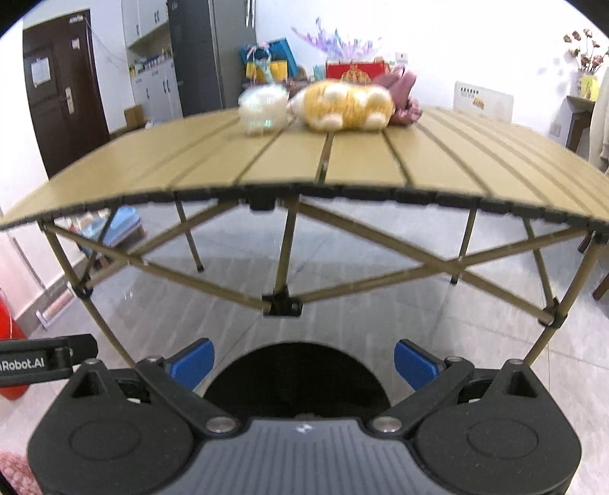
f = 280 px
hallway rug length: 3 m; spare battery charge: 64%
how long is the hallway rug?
the hallway rug is 3 m long.
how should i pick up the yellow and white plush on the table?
squeeze it gently around the middle and lift it straight up, since it's soft and will squash a bit.
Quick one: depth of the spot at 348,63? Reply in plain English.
It's 1336 mm away.
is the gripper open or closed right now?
it's open
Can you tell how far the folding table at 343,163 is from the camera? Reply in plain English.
Its depth is about 198 mm.
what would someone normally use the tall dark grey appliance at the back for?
it looks like a fridge, so it'd be for keeping food and drinks cold.
